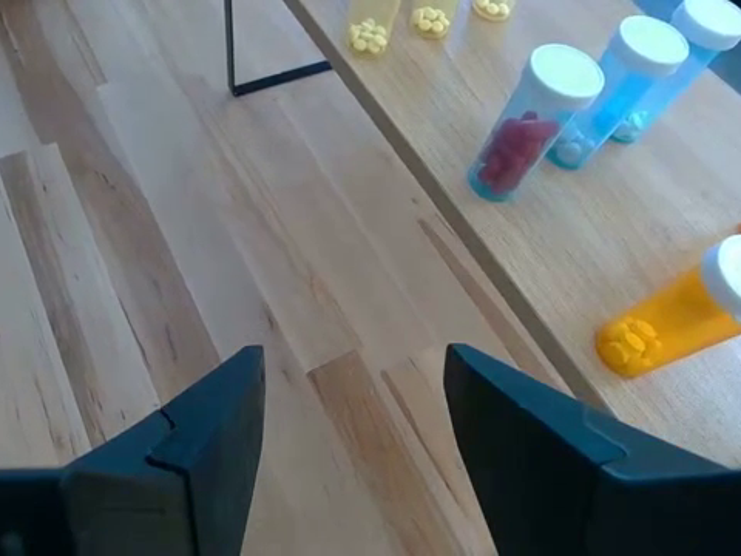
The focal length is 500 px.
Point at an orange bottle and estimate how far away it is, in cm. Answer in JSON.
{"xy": [732, 295], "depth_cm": 13.5}
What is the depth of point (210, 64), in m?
0.442
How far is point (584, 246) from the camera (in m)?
0.212
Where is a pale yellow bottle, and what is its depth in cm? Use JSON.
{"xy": [375, 23], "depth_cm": 24.9}
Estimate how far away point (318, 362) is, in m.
0.327
